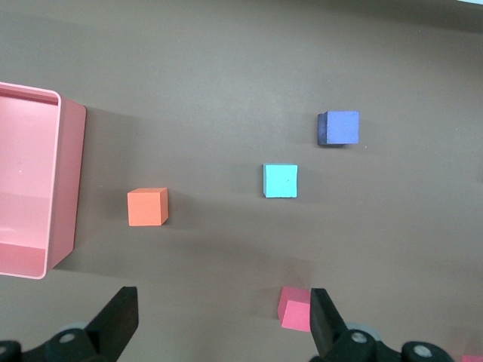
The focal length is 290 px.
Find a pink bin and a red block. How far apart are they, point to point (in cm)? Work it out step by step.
Pink bin: pixel (42, 124), depth ≈ 56.4 cm
Red block: pixel (294, 305), depth ≈ 56.7 cm
Difference across the image ≈ 60.4 cm
Depth difference = 56.7 - 56.4 = 0.3 cm
Straight-line distance = √(difference across the image² + depth difference²) = √(60.4² + 0.3²) = 60.4 cm
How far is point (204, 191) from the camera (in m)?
0.60
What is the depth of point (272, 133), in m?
0.58
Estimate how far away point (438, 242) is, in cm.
62.3
